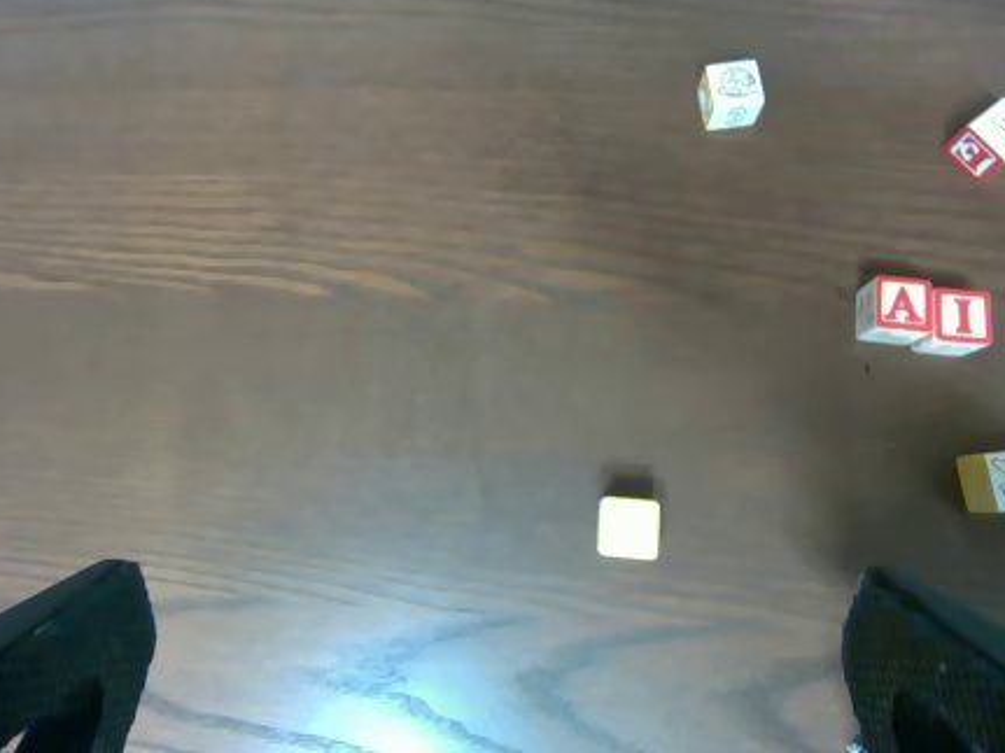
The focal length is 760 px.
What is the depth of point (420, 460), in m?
0.44
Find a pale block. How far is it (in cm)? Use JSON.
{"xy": [628, 516], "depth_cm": 39.3}
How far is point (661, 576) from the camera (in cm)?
41.4
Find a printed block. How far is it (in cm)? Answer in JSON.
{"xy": [959, 336], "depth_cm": 39.9}
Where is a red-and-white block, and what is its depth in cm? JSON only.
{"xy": [989, 143], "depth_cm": 42.5}
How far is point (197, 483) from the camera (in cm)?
44.9
